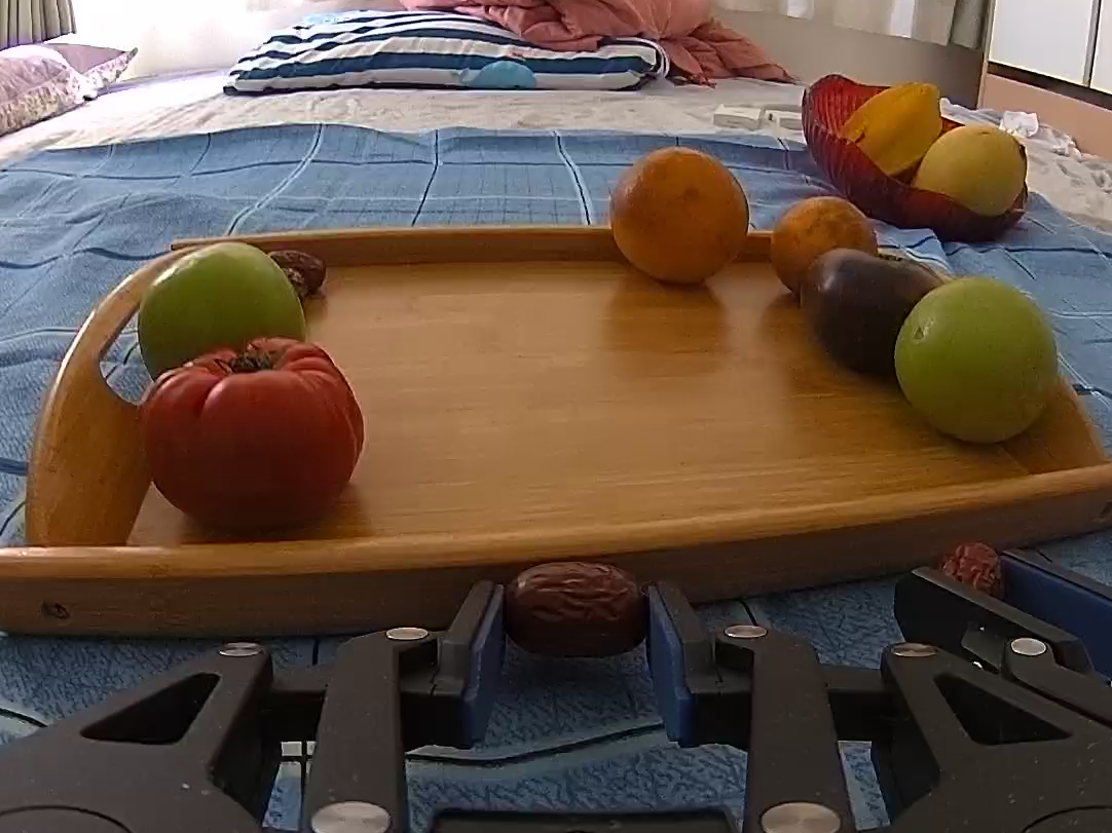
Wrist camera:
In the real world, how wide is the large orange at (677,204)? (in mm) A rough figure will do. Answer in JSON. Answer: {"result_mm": 65}
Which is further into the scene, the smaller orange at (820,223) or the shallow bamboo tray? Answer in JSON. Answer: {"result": "smaller orange"}
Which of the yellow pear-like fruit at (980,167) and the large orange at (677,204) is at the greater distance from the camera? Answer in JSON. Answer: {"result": "yellow pear-like fruit"}
